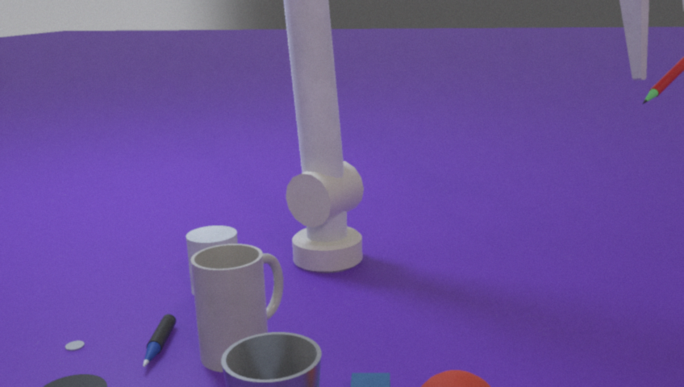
Query: depth of the mug located at column 231, row 297
I need it in mm. Leave out the unit.
Result: 638
Query: Please report the distance between the lens and the marker located at column 159, row 337. I need it in mm. Leave out the unit.
Result: 698
Query: Who's closer to the camera, the spot at pixel column 485, row 121 or the spot at pixel column 344, row 164?
Result: spot at pixel column 344, row 164
Query: Can you tell me which is farther away, the spot at pixel column 20, row 106 or the spot at pixel column 313, row 214?
Result: spot at pixel column 20, row 106
Query: Looking at this photo, what's the depth of the spot at pixel column 190, row 322? I need it in mm. Leave out the unit.
Result: 758
Query: Quick one: depth of the spot at pixel column 60, row 247? I need it in mm. Leave out the unit.
Result: 995
Query: How far into the scene is the spot at pixel column 319, row 56, counting from the camera? I need it in mm. Leave out the unit.
Result: 824
Query: Measure the marker located at column 159, row 337 to the spot at pixel column 319, row 56, straight line. I need it in mm. Leave out the unit.
Result: 357
